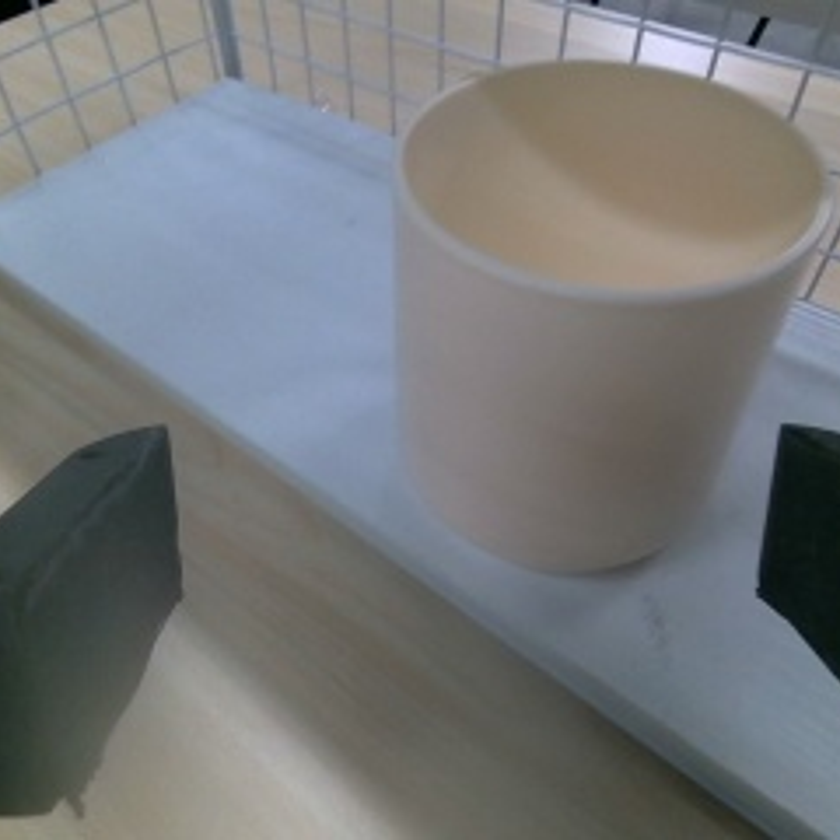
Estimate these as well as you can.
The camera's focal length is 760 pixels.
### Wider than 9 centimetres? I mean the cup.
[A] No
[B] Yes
[A] No

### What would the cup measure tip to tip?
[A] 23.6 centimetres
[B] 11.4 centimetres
[B] 11.4 centimetres

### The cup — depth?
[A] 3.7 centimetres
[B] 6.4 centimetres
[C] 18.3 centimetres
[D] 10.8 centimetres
[C] 18.3 centimetres

